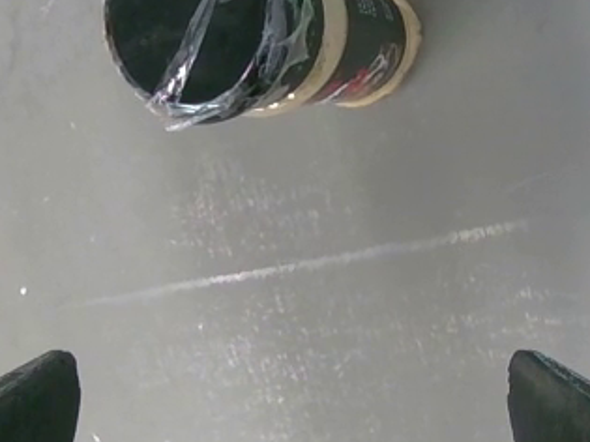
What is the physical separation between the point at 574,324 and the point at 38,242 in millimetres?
214

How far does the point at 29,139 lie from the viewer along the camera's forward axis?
30.1 centimetres

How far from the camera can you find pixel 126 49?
0.486 feet

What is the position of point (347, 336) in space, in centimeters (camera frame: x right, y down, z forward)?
(1.9, 4.2, 26.2)

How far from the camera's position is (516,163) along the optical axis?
226 mm

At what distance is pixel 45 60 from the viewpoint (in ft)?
0.948

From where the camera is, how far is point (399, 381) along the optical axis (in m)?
0.257

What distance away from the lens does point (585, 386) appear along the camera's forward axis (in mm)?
117

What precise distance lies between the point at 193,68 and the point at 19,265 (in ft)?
0.678

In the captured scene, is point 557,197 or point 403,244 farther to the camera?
point 403,244

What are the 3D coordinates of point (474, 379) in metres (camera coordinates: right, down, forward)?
(0.061, 0.054, 0.246)

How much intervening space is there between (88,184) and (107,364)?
77mm

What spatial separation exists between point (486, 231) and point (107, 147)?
14.6 cm

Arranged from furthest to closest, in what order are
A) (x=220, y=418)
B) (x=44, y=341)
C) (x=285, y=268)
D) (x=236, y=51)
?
(x=44, y=341)
(x=220, y=418)
(x=285, y=268)
(x=236, y=51)

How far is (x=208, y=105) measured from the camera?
0.469 ft

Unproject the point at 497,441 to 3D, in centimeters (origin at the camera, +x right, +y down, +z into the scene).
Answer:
(7.0, 7.6, 24.6)

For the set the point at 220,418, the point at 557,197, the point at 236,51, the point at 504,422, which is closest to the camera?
the point at 236,51

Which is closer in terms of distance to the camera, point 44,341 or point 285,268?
point 285,268

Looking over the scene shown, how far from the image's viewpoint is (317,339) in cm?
26.7

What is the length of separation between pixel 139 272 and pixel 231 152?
0.065 m

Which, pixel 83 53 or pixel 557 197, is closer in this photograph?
pixel 557 197

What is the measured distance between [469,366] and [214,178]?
4.41 inches

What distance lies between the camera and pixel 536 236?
22.8 cm
